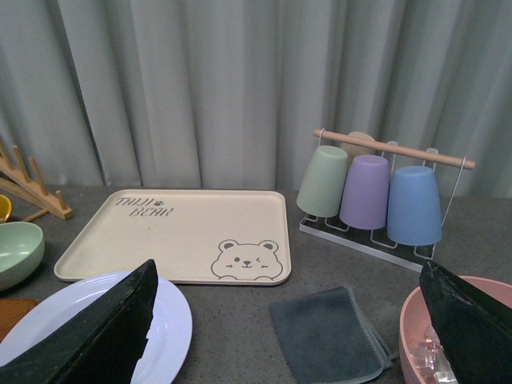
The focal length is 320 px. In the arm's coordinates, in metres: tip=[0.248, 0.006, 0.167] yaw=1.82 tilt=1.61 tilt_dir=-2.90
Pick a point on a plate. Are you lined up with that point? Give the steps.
Plate: pixel (172, 316)
Where the gripper would land if it went straight down: below the picture
Error right in the picture ≈ -0.121 m
Error up in the picture ≈ 0.211 m
Picture right, in the arm's axes = (cos(yaw), sin(yaw)) = (cos(1.82), sin(1.82)) = (-0.247, 0.969)
Picture up, in the arm's axes = (-sin(yaw), cos(yaw)) = (-0.969, -0.247)
Move = error right * picture right + error up * picture up = -0.121 * (-0.247, 0.969) + 0.211 * (-0.969, -0.247) = (-0.175, -0.169) m
Goal = tip + move = (0.248, 0.006) + (-0.175, -0.169) = (0.073, -0.163) m
Distance to move = sqrt((-0.175)^2 + (-0.169)^2) = 0.243 m
Lined up (within 0.02 m)? 0.243 >= 0.02, so no
